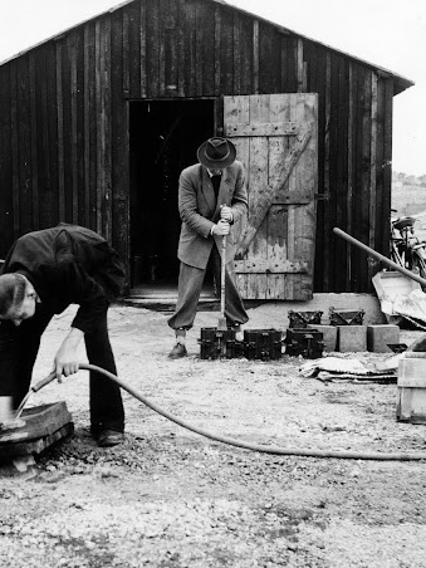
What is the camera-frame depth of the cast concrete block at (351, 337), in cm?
946.9
